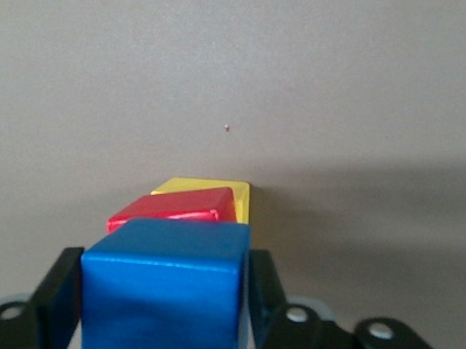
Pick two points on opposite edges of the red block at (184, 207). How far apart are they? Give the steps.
Physical span ≈ 5.2 cm
Edge pixels: (115, 213), (234, 203)
Span in the image = √((234 − 115)² + (213 − 203)²) = 119 px
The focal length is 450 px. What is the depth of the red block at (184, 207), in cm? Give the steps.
Depth = focal length × physical span / span in the image = 450 × 5.2 / 119 = 19.7 cm
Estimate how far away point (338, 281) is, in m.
0.269
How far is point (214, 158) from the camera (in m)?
0.280
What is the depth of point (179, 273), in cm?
13.1
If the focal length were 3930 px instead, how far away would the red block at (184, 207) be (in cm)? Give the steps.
Depth = focal length × physical span / span in the image = 3930 × 5.2 / 119 = 171.7 cm
